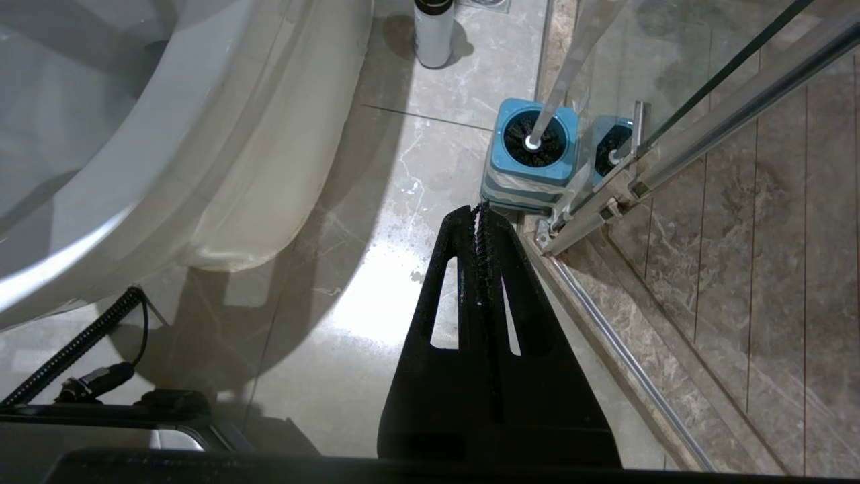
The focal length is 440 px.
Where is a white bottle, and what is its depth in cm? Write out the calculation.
Location: (433, 30)
Edge pixels: (415, 34), (451, 34)
Size in pixels = 451 - 415 = 36 px
Real size ≈ 5.5 cm
Distance from the camera = focal length * real size / size in pixels = 440 * 5.5 / 36 = 67.2 cm
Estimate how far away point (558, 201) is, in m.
0.58
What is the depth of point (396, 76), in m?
0.72
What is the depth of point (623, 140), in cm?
40.6
